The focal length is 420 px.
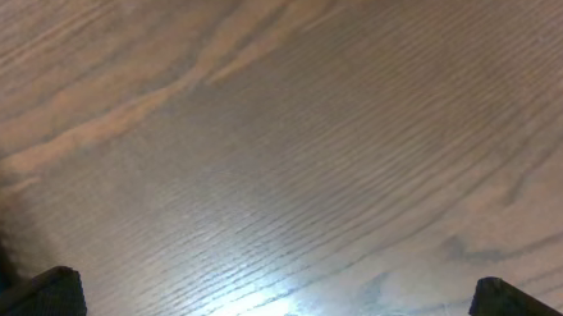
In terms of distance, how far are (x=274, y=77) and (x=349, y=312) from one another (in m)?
0.180

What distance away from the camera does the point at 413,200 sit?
301mm

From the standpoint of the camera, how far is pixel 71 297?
9.3 cm

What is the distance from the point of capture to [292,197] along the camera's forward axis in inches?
11.80

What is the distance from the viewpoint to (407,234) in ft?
0.995

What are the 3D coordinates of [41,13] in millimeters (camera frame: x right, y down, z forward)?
(-169, -102, 286)

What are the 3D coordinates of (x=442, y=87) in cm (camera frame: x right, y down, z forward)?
(11.4, -5.0, 29.5)

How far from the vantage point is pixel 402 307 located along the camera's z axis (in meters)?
0.308

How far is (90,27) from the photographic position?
0.943ft

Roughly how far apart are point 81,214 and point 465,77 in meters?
0.292

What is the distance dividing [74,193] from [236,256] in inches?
4.93

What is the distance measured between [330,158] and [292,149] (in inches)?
1.11

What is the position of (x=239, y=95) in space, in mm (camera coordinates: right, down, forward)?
(-29, -44, 293)

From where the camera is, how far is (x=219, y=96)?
293mm

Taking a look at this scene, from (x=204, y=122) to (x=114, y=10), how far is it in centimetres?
10.0

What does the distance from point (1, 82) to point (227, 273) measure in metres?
0.211

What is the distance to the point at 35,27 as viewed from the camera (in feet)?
0.941

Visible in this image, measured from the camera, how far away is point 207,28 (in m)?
0.289
